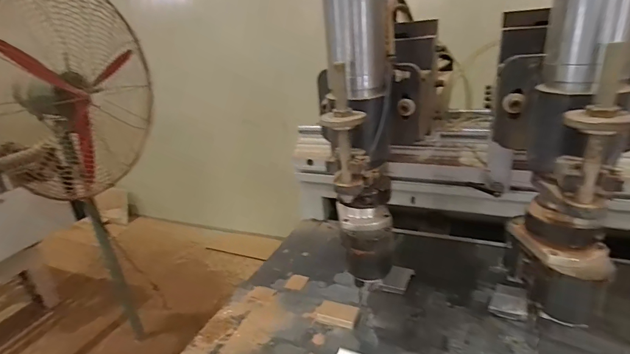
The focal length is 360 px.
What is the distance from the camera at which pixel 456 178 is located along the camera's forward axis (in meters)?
0.782

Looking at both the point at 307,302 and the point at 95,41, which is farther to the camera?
the point at 95,41

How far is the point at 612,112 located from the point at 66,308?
7.589ft

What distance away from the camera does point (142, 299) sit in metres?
1.782

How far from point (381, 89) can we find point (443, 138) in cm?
35.7

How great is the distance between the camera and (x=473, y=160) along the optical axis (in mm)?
770

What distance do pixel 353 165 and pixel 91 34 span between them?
1.092 metres

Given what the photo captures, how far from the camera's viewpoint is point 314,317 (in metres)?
0.652

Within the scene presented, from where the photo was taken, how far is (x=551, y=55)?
38.7cm

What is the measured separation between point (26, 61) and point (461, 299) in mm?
1185

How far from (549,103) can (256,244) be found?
6.810ft

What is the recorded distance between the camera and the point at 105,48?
1.137 m

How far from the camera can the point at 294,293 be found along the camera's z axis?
72.5 cm

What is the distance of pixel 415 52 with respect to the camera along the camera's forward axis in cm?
63.1

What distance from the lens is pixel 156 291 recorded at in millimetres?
1789

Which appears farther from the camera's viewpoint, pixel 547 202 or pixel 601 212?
pixel 547 202

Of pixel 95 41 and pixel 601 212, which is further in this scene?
pixel 95 41

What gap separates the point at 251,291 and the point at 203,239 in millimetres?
1731

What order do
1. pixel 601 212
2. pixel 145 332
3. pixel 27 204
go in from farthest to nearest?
pixel 145 332, pixel 27 204, pixel 601 212

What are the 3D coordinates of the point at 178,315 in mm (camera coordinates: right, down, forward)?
(-671, 680, 1765)

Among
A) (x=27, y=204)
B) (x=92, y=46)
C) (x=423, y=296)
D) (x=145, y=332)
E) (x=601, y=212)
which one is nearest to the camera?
(x=601, y=212)

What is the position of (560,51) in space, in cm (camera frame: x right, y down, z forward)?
(25.9, -13.3, 38.0)

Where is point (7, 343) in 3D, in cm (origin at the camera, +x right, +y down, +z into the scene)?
(-145.1, 78.9, 169.7)
